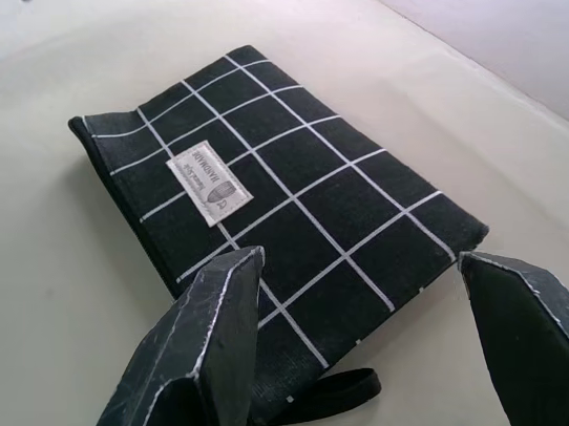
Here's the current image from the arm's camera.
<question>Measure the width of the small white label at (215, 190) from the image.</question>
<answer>2.4 cm</answer>
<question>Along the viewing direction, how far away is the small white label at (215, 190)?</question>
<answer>21.3 cm</answer>
